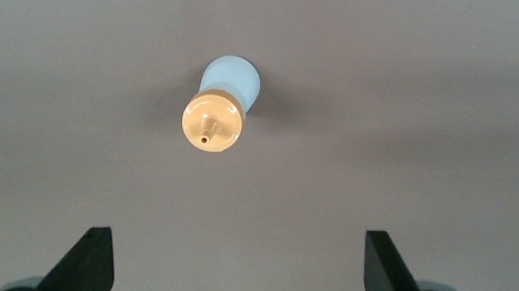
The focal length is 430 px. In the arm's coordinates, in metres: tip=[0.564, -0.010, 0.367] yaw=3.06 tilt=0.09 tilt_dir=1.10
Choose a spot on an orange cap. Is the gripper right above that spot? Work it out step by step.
Orange cap: pixel (212, 122)
Where the gripper would land: (268, 73)
Offset right in the image ≈ -0.044 m
Offset up in the image ≈ -0.016 m
Image right, in the arm's axes = (cos(yaw), sin(yaw)) = (cos(3.06), sin(3.06)) = (-0.997, 0.082)
Image up, in the arm's axes = (-sin(yaw), cos(yaw)) = (-0.082, -0.997)
Move = offset right · image right + offset up · image up = -0.044 · (-0.997, 0.082) + (-0.016) · (-0.082, -0.997) = (0.045, 0.012) m
New position = tip + move = (0.564, -0.010) + (0.045, 0.012) = (0.609, 0.002) m
Length of the move = √(0.045² + 0.012²) = 0.047 m
Lined up (within 0.02 m)? 0.047 ≥ 0.02, so no
